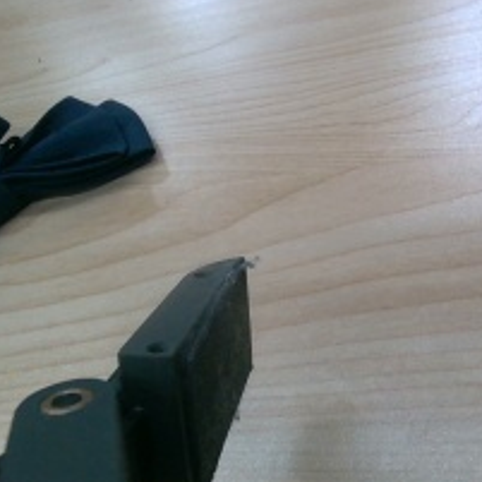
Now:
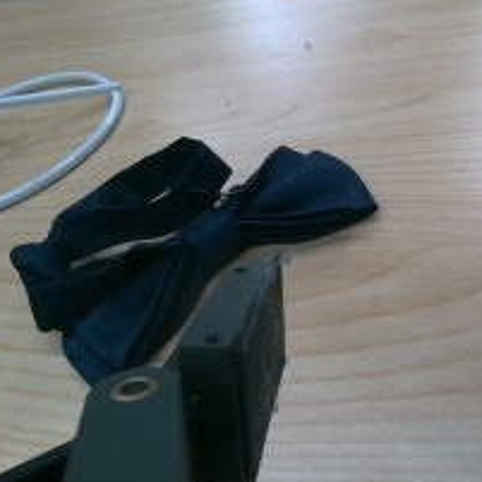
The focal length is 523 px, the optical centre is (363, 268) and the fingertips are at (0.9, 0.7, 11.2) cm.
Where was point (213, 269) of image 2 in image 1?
out of view
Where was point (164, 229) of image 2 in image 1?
out of view
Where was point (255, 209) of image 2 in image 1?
[24, 161]
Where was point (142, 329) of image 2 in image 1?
out of view
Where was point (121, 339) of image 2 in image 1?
out of view
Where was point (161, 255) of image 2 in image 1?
out of view
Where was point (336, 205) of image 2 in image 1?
[109, 150]
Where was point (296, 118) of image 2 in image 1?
[102, 70]
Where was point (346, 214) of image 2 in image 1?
[117, 159]
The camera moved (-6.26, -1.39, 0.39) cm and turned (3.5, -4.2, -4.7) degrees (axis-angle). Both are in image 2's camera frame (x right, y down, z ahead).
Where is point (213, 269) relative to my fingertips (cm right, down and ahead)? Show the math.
Match in image 1: out of view, so can't triangulate
Depth ≈ 18.3 cm
Right of the camera = (x - centre x) · depth / focal length = (213 - 363) · 18.3 / 523 = -5.2 cm
Down from the camera = (y - centre y) · depth / focal length = (269 - 268) · 18.3 / 523 = 0.0 cm
From the fingertips = (right, down, depth) - fingertips = (-5.2, 0.0, 18.3) - (0.9, 0.7, 11.2) = (-6.1, -0.7, 7.1) cm
Between the fingers? no
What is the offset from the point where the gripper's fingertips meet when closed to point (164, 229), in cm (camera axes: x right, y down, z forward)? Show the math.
Match in image 1: out of view, so can't triangulate
Depth ≈ 18.5 cm
Right of the camera = (x - centre x) · depth / focal length = (164 - 363) · 18.5 / 523 = -7.0 cm
Down from the camera = (y - centre y) · depth / focal length = (229 - 268) · 18.5 / 523 = -1.4 cm
From the fingertips = (right, down, depth) - fingertips = (-7.0, -1.4, 18.5) - (0.9, 0.7, 11.2) = (-7.9, -2.1, 7.3) cm
Between the fingers? no
